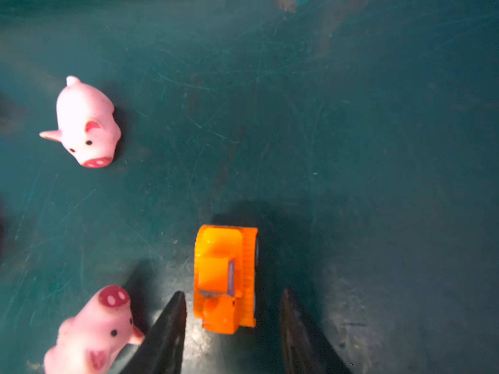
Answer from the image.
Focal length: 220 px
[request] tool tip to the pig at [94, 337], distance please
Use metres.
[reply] 0.062
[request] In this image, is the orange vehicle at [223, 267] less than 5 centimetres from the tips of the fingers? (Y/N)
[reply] Y.
